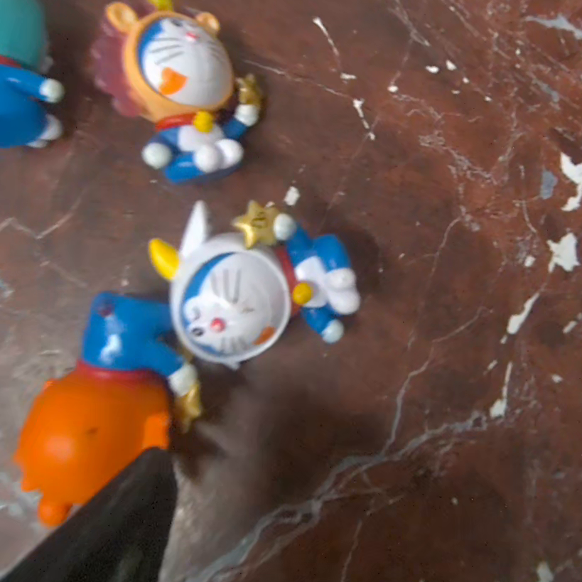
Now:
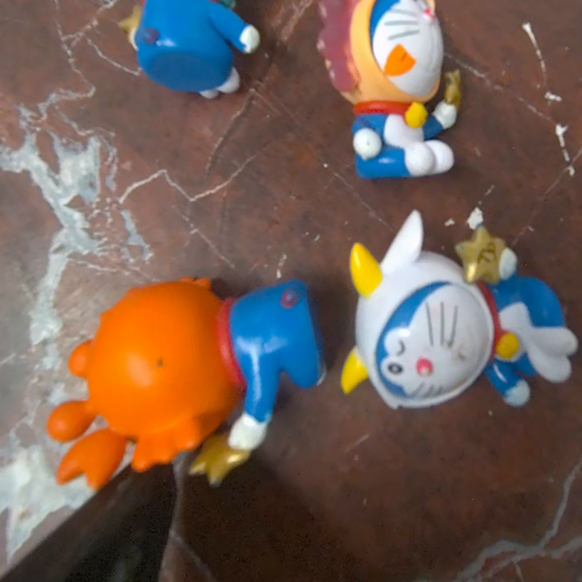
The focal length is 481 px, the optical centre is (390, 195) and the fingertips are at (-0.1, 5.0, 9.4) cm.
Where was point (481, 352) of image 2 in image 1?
[276, 303]
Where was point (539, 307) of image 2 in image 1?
[327, 256]
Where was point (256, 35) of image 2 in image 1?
[58, 86]
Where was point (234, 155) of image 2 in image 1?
[71, 191]
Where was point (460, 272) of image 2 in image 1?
[242, 242]
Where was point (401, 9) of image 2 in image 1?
[164, 37]
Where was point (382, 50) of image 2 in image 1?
[154, 75]
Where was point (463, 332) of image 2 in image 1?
[247, 289]
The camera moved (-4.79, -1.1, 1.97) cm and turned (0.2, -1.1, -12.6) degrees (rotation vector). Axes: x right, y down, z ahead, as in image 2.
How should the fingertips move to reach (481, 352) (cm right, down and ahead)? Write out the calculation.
In image 1: (276, 303)
Lens distortion: small
With the camera's turn undone = (276, 303) rotated by (-0.2, 1.1, 12.6) degrees = (265, 278)
Shift in x = 265 - 481 = -216 px
Pixels from centre = 265 - 390 = -125 px
Depth = (focal length × move right - pixels from centre × move ahead) / shift = (481 × (-4.79) - (-125) × 1.97) / (-216) = (-2303.99 - (-246.25)) / (-216) = -2057.74 / (-216) = 9.5 cm
Right of the camera ≈ 1.8 cm
Down from the camera ≈ 2.9 cm
Offset = (right, down, depth) - fingertips = (1.8, 2.9, 9.5) - (-0.1, 5.0, 9.4) = (1.9, -2.1, 0.1) cm
If I closed now, would that point be between the fingertips? no
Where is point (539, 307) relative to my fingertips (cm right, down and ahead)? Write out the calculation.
In image 1: (327, 256)
Lens distortion: small
With the camera's turn undone = (327, 256) rotated by (-0.2, 1.1, 12.6) degrees = (324, 243)
Shift in x = 324 - 539 = -215 px
Pixels from centre = 324 - 390 = -66 px
Depth = (focal length × move right - pixels from centre × move ahead) / shift = (481 × (-4.79) - (-66) × 1.97) / (-215) = (-2303.99 - (-130.02)) / (-215) = -2173.97 / (-215) = 10.1 cm
Right of the camera ≈ 3.1 cm
Down from the camera ≈ 2.2 cm
Offset = (right, down, depth) - fingertips = (3.1, 2.2, 10.1) - (-0.1, 5.0, 9.4) = (3.2, -2.8, 0.7) cm
If I closed now, would that point be between the fingertips? no
